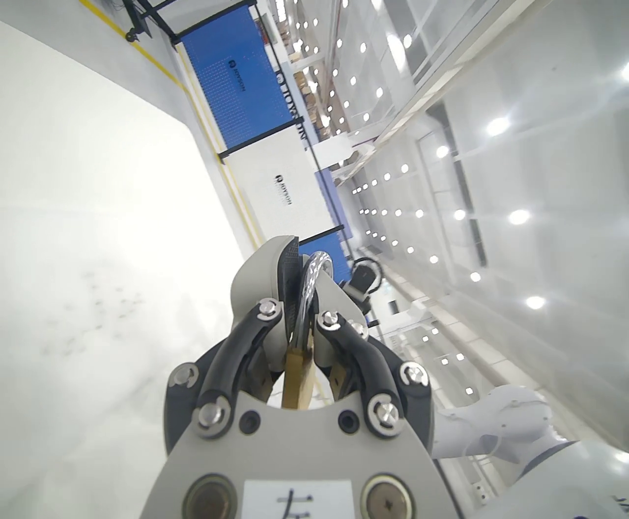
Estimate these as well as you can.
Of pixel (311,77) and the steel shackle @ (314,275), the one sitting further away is pixel (311,77).
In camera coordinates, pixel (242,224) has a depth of 2.8 m.
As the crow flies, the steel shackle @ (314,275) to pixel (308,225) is 2.8 m.
